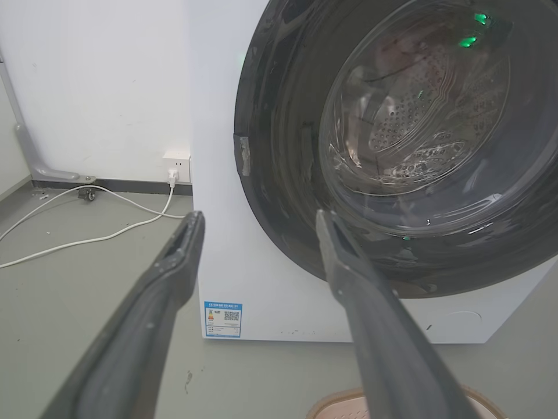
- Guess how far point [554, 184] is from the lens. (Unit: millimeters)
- 365 millimeters
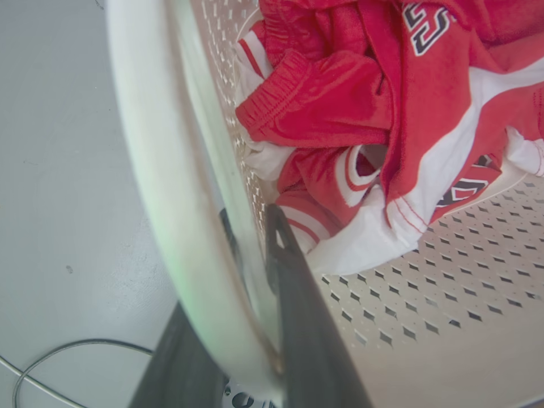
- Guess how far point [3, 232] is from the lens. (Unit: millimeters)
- 412 millimeters
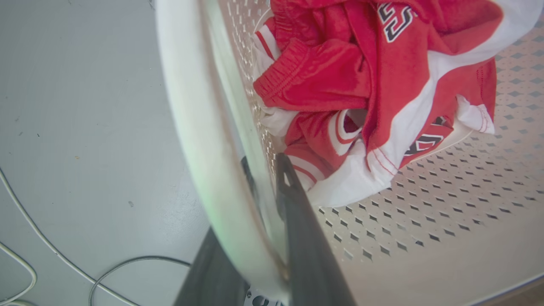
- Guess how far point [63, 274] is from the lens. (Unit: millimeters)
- 413 millimeters
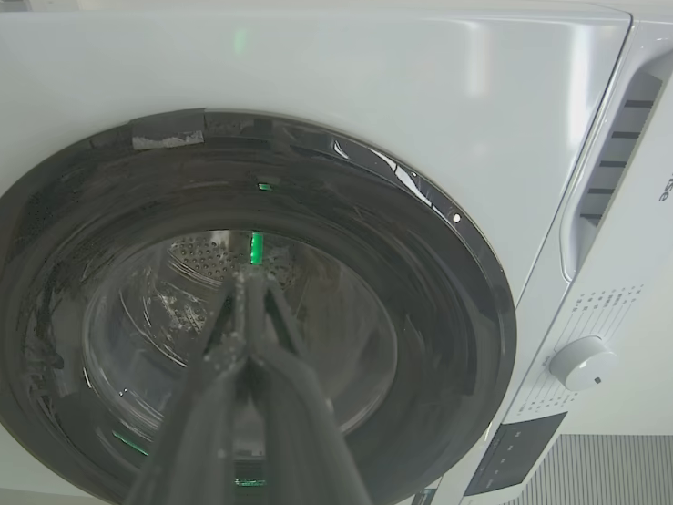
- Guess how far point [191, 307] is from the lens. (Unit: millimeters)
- 446 millimeters
